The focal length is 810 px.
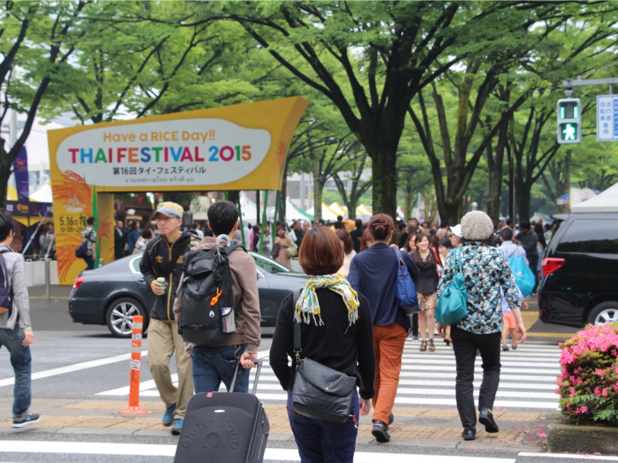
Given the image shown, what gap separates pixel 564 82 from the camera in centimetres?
1674

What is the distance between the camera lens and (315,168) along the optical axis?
4047cm

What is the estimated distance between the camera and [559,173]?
44.3 m

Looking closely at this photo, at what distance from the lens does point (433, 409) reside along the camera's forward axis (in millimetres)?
7303

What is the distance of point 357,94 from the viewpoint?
17.8 metres

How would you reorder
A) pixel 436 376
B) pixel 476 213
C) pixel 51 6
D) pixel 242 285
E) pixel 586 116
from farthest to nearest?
pixel 586 116, pixel 51 6, pixel 436 376, pixel 476 213, pixel 242 285

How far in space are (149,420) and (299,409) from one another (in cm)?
351

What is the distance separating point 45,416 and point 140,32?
44.0 ft

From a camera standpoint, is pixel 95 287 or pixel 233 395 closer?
pixel 233 395

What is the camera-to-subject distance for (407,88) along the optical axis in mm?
17551

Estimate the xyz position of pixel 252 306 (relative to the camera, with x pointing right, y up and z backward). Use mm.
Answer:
(-360, -480, -5173)

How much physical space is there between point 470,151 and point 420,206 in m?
30.1

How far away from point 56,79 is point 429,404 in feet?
50.5

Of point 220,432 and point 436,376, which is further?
point 436,376

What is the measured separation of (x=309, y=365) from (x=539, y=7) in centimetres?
1413

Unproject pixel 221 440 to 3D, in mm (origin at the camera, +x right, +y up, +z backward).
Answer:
(-410, -979, -3784)

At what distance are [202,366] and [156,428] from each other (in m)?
1.52

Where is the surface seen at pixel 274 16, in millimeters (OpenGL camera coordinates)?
(-723, 4481, -16822)

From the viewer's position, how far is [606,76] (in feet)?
65.9

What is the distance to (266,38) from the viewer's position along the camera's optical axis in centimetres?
1809

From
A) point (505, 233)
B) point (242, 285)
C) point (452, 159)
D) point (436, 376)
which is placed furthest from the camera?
point (452, 159)

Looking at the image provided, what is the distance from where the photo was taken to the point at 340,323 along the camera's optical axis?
3734 millimetres

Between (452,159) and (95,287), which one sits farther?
(452,159)
